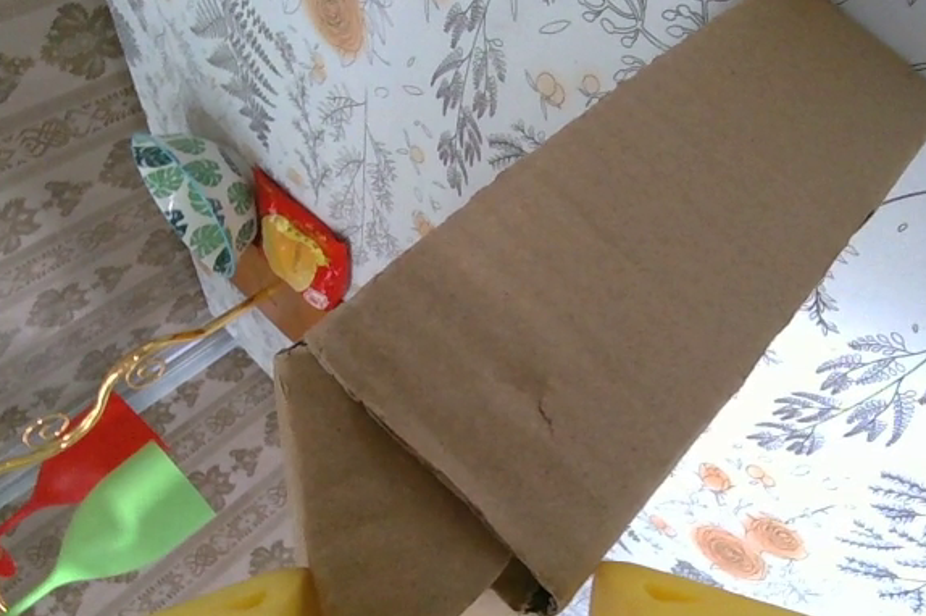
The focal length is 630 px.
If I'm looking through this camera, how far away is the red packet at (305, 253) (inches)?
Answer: 18.3 in.
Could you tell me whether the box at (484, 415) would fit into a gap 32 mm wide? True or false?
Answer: False.
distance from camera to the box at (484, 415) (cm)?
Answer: 9.1 cm.
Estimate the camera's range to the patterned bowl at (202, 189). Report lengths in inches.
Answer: 17.1 in.
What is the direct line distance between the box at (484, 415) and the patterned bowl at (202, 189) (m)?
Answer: 0.404 m.
